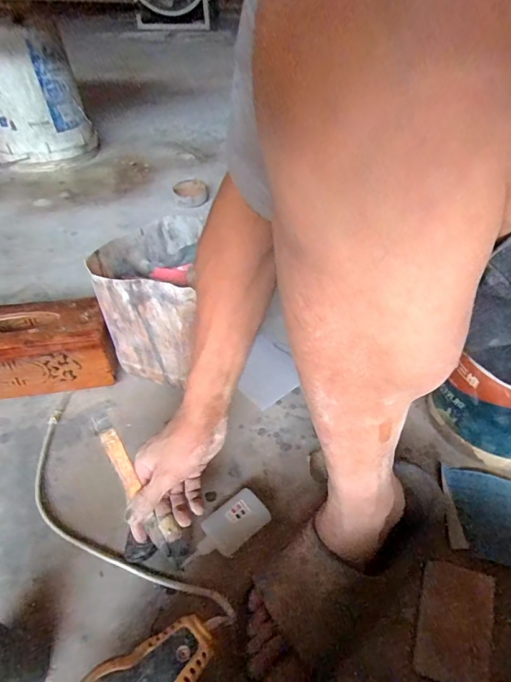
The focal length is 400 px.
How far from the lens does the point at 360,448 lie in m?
0.28

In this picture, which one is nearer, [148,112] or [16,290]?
[16,290]

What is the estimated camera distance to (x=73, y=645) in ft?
1.23

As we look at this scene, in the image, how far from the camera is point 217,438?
1.389 feet

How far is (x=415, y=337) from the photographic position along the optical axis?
17.8cm

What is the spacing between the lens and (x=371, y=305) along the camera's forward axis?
0.560 ft

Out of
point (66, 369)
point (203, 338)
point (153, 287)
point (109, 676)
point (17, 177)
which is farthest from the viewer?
point (17, 177)

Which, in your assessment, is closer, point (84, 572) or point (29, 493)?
point (84, 572)

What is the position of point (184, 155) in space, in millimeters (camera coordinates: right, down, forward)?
(-222, -582, 1326)

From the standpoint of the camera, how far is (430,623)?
1.256ft

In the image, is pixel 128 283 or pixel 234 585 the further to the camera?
pixel 128 283

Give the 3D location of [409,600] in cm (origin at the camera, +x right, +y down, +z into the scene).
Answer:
(16.5, 27.9, 39.6)

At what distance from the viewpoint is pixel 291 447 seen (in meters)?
0.54

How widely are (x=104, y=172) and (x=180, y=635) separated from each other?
1.24 meters

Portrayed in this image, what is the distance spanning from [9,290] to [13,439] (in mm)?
377

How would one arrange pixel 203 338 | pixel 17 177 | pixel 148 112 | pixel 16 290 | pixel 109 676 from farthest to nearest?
pixel 148 112
pixel 17 177
pixel 16 290
pixel 203 338
pixel 109 676

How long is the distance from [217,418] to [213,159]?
1101 millimetres

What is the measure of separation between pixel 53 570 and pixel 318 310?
0.44 metres

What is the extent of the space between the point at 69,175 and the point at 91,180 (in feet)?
0.26

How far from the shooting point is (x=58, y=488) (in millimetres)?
500

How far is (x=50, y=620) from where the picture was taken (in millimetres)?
390

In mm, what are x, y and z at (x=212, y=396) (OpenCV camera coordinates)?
(-44, 59, 405)

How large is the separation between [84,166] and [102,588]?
1.22 metres
